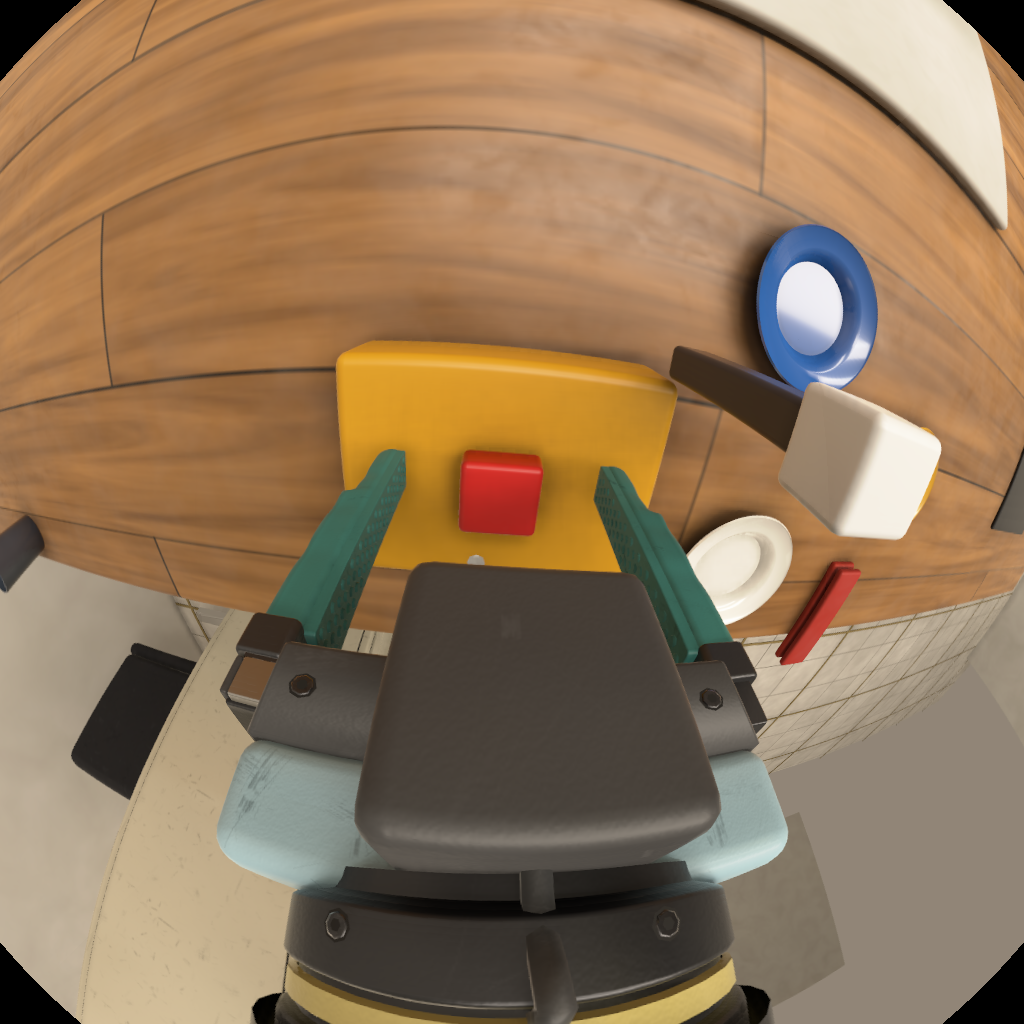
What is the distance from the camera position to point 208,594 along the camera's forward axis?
29.7 centimetres

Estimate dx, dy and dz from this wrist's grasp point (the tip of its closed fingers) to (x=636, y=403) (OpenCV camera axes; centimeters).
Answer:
(6.1, -3.4, 0.5)

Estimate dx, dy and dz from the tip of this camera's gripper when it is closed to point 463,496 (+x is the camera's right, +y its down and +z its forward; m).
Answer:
(-0.017, 0.009, 0.008)

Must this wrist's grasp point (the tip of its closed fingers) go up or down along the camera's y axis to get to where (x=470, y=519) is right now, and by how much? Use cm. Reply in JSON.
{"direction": "down", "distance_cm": 1.9}

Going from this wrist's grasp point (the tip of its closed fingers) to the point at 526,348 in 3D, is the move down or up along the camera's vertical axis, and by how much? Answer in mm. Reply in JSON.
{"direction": "up", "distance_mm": 71}

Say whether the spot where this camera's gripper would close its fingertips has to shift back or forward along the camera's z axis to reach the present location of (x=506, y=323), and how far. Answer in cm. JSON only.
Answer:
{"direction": "forward", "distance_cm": 3.1}

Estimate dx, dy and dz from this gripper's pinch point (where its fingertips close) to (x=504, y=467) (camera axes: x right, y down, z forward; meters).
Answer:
(0.001, -0.003, 0.002)

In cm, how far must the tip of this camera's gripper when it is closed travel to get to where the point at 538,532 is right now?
5.1

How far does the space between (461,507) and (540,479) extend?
0.123 ft

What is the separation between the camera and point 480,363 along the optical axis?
0.537 ft

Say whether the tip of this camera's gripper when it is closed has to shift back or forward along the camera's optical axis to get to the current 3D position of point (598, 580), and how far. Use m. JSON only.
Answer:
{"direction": "back", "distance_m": 0.118}

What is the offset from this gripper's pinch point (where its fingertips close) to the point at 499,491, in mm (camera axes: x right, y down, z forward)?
(-1, 7, 7)

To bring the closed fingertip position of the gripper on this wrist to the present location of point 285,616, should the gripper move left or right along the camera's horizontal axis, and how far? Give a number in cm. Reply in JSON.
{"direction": "left", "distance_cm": 4.6}

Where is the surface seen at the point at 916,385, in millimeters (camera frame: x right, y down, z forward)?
(342, -107, 205)

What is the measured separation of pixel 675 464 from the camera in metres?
0.24

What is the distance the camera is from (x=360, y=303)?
189 mm

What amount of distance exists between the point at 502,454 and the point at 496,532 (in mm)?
36

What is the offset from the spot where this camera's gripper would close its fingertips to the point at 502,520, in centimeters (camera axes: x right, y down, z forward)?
(0.0, 1.9, 1.5)

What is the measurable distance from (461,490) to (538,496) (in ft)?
0.11

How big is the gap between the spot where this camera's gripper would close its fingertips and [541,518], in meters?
0.04
